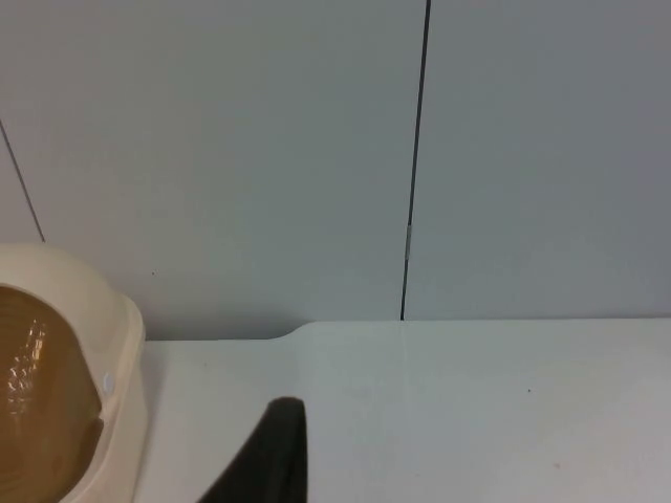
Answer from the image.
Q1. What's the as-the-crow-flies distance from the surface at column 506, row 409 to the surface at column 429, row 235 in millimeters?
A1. 199 mm.

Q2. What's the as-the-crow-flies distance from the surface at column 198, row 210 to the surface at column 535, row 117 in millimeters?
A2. 339 mm.

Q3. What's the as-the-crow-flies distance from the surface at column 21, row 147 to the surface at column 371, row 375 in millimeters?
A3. 421 mm.

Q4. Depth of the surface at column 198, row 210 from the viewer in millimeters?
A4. 657 mm.

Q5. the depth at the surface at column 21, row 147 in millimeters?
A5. 606 mm.

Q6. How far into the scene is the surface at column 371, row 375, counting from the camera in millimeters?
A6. 708 mm.

